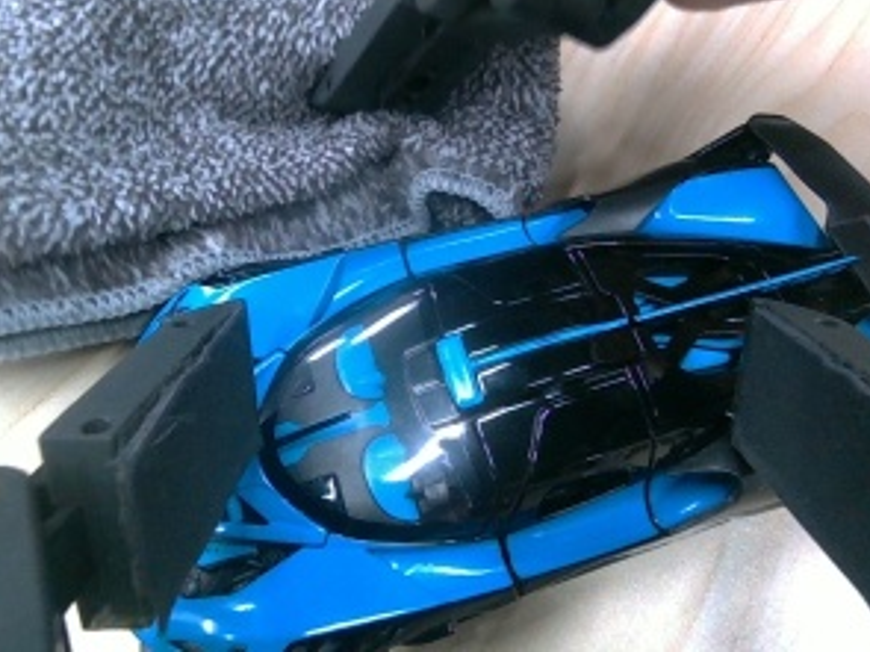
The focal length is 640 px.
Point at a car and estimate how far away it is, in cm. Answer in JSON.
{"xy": [496, 358], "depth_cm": 9.8}
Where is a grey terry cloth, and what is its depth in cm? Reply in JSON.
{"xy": [84, 151], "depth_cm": 11.3}
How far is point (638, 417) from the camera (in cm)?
9.8
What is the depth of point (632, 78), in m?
0.176
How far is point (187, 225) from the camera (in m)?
0.119
